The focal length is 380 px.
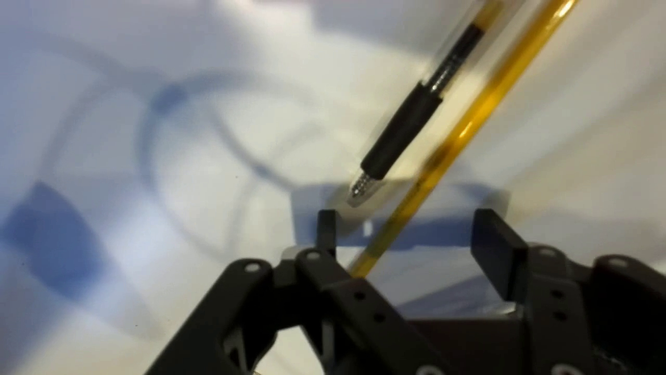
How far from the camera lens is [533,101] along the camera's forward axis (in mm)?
145

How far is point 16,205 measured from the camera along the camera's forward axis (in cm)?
16.8

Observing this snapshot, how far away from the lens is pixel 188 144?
0.15 m

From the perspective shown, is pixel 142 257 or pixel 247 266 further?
pixel 142 257

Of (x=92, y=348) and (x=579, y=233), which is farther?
(x=92, y=348)

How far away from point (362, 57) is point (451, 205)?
0.07 meters

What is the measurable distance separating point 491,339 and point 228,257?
12.6 centimetres

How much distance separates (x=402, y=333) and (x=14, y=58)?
0.535 feet

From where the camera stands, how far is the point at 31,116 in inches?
5.86

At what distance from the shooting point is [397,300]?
192mm

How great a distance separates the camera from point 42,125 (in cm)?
15.0

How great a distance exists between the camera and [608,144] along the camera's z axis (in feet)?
0.50

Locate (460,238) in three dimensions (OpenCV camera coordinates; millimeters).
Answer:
(57, 23, 175)

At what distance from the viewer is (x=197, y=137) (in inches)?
5.99

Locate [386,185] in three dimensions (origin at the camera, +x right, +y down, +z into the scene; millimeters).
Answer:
(22, -1, 162)

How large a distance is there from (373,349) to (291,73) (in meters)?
0.10
